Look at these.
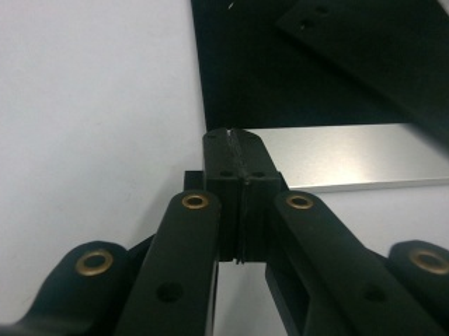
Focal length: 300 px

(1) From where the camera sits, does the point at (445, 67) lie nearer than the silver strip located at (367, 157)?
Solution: No
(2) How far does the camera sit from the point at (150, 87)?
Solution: Roughly 15 centimetres
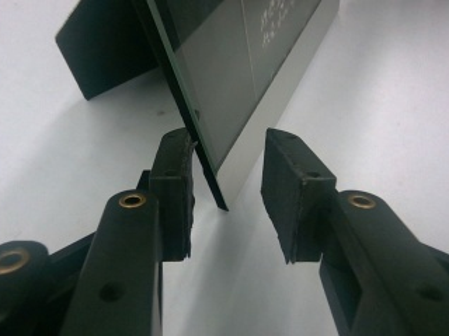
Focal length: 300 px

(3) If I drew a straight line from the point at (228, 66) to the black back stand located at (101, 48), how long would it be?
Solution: Roughly 9 centimetres
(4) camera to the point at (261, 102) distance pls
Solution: Roughly 12 centimetres
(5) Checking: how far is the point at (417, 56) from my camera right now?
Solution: Roughly 19 centimetres
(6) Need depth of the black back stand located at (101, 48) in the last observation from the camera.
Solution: Roughly 15 centimetres
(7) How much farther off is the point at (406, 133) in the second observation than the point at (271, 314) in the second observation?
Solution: Roughly 4 centimetres
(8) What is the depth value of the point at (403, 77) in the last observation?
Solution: Roughly 18 centimetres
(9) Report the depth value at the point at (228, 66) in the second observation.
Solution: Roughly 9 centimetres
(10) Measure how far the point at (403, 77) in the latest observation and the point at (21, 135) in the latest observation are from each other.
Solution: Roughly 21 centimetres
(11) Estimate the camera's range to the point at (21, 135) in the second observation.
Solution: Roughly 15 centimetres
